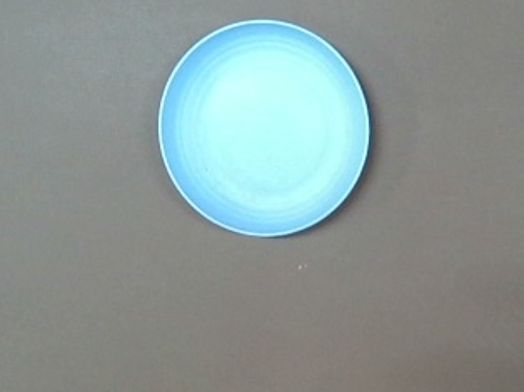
<question>Quick one: depth of the spot at (128, 188)?
1) 31.6 cm
2) 67.6 cm</question>
<answer>2</answer>
<question>Please report the distance between the lens and the blue plate at pixel (264, 128).
1) 120.7 cm
2) 63.6 cm</question>
<answer>2</answer>
<question>Compute the depth of the spot at (391, 308) in camera coordinates.
1) 114.9 cm
2) 63.0 cm
3) 209.6 cm
4) 382.4 cm</question>
<answer>2</answer>
<question>Please give distance of the spot at (128, 188) from the spot at (19, 366).
1) 2.4 cm
2) 22.8 cm
3) 5.1 cm
4) 10.7 cm</question>
<answer>2</answer>
